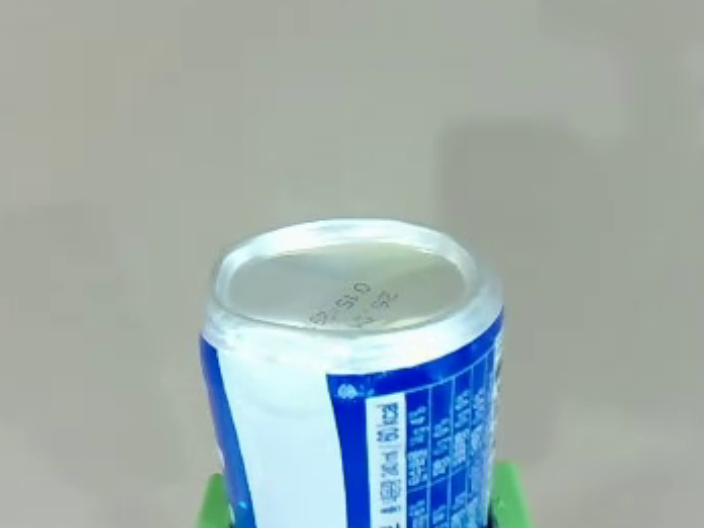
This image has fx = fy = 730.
What's the range from the camera to the point at 557,472? Report lengths in inches. Digits only. Answer: 11.3
Is the distance from the camera to the point at 593,150 smaller than the distance from the camera to the point at 286,304? Answer: no
The point at 98,53 — depth? Report lengths in inches. Digits only. Answer: 11.0
Let me check the distance from the point at 585,340 to the point at 660,270. Report lengths in inches. Digits only. Answer: 1.6
Find which of the point at 373,506 and the point at 585,340 lies farther from the camera. Answer: point at 585,340
Estimate how far from the lens the point at 660,270 is. Report lengths in inches. Digits only. Answer: 10.2
